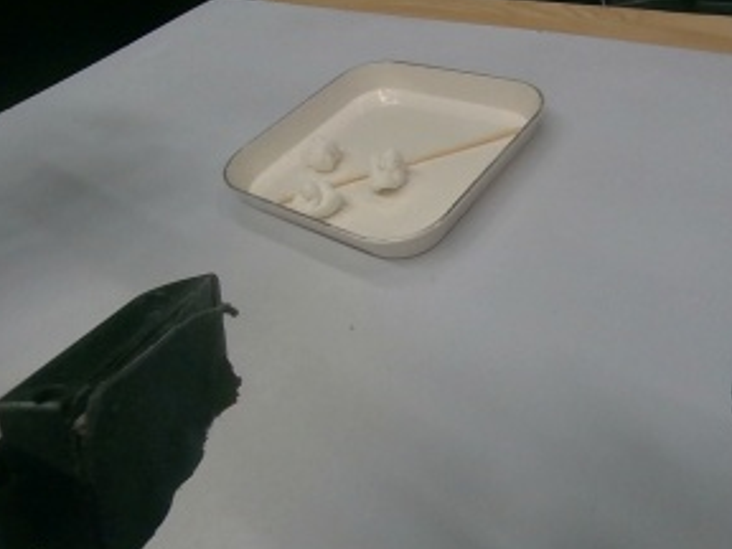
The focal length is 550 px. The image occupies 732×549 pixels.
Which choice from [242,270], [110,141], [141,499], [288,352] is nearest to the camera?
[141,499]

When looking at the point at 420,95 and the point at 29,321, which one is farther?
the point at 420,95

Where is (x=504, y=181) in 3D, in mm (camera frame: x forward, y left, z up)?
(290, -75, 50)

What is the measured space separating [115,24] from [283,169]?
0.49 metres

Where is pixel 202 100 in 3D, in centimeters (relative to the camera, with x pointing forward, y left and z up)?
(45.0, 12.8, 13.8)

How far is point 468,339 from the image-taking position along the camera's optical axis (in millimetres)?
225

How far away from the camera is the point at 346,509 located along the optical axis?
0.19 m

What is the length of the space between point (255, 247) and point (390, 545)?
17.3 centimetres

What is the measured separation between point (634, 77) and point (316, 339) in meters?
0.26

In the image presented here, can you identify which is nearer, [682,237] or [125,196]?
[682,237]

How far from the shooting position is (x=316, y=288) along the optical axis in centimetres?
26.9

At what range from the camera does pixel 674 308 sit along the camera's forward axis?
20.9cm

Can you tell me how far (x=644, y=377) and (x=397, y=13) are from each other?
18.04 inches

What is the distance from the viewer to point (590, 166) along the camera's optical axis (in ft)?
0.92

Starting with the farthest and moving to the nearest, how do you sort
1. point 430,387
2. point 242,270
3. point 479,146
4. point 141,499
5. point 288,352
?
point 479,146 → point 242,270 → point 288,352 → point 430,387 → point 141,499

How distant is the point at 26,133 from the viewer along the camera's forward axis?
0.48 meters

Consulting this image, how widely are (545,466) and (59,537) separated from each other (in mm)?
154

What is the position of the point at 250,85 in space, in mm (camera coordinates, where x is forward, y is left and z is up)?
(450, 91, 151)

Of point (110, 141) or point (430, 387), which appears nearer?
point (430, 387)

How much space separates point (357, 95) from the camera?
0.39 m

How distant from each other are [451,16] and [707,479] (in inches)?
18.02

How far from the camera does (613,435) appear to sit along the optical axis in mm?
182

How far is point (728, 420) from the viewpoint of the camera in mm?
174
